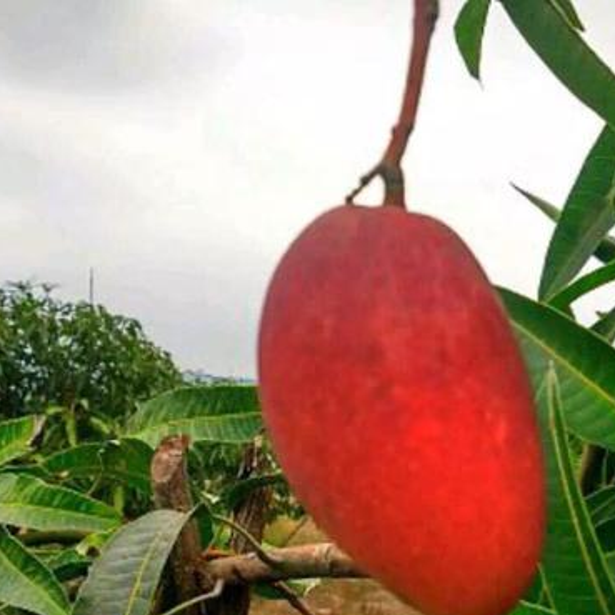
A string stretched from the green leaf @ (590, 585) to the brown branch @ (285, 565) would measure 30.7 centimeters.
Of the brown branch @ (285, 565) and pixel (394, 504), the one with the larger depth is the brown branch @ (285, 565).
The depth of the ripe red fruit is 49.6 centimeters.
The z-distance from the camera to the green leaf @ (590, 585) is 64.6 centimeters.
